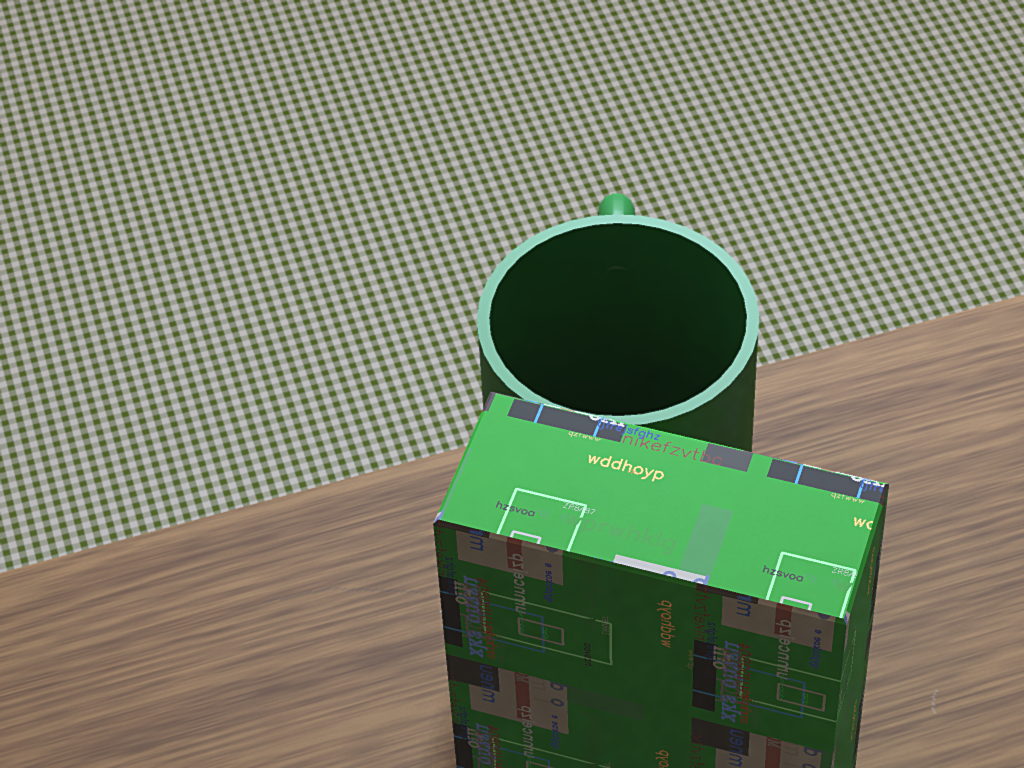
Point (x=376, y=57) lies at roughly 185.5 cm from the camera.
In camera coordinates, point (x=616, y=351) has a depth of 70.9 cm.
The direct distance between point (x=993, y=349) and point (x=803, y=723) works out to 26.2 cm.
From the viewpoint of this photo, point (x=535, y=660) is 55.5 cm away.
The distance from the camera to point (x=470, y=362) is 167.1 cm.
